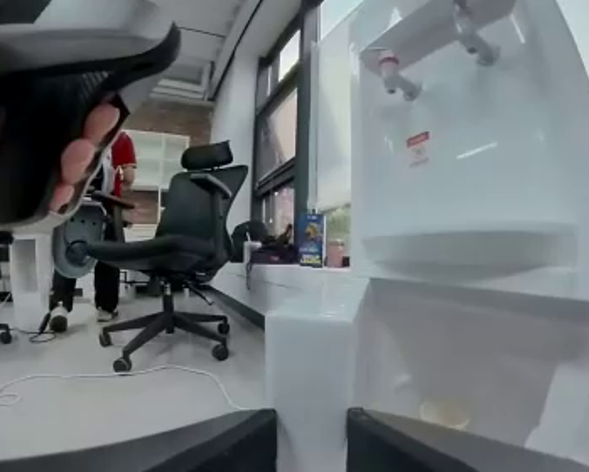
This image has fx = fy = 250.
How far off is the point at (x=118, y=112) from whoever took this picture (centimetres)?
10.4 cm
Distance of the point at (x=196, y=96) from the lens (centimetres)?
308.1 cm
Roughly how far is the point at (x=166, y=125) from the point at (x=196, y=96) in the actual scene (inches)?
20.5 in
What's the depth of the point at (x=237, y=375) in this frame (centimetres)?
83.4 cm
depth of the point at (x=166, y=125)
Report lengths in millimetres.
3078 mm
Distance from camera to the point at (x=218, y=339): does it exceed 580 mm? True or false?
True
